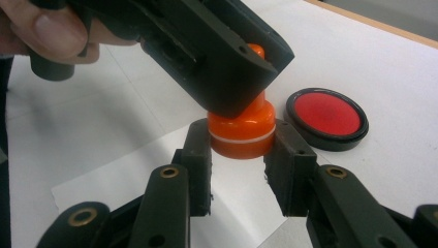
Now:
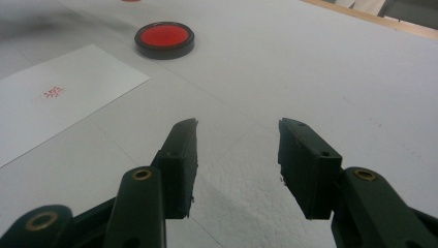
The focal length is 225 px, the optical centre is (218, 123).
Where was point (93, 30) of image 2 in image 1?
hidden
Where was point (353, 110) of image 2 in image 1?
out of view
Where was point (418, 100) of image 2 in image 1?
out of view
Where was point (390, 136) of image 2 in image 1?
out of view
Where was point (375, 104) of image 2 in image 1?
out of view
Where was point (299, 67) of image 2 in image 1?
out of view
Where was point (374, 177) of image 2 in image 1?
on the gripper
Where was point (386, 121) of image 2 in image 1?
out of view
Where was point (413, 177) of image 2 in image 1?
out of view
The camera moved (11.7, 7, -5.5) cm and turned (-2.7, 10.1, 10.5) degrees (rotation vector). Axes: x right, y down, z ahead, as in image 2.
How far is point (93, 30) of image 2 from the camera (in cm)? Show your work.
Same point in image 1: hidden, so can't triangulate
Depth ≈ 28.7 cm
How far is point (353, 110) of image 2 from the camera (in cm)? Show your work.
Same point in image 1: out of view, so can't triangulate
Depth ≈ 20.5 cm
